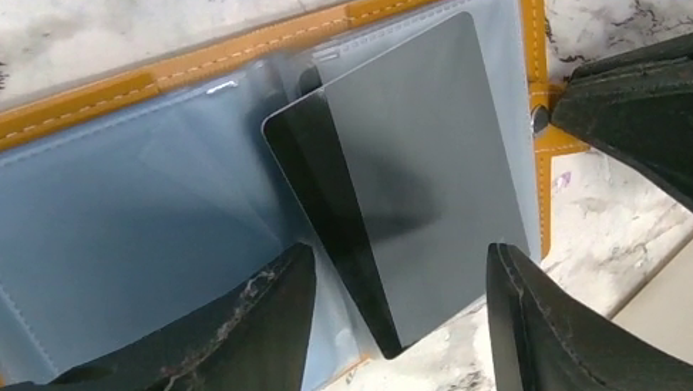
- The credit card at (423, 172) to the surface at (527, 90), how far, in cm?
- Approximately 3.8 cm.
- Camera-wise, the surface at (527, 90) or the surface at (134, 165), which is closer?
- The surface at (134, 165).
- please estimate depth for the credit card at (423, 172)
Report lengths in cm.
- Approximately 15.5 cm.
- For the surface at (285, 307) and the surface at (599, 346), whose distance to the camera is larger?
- The surface at (285, 307).
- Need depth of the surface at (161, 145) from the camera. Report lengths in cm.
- Approximately 12.8 cm.
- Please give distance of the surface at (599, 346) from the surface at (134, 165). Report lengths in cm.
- Approximately 9.2 cm.
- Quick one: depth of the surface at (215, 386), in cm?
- Approximately 8.0 cm.
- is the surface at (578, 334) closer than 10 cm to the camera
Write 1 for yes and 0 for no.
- 1
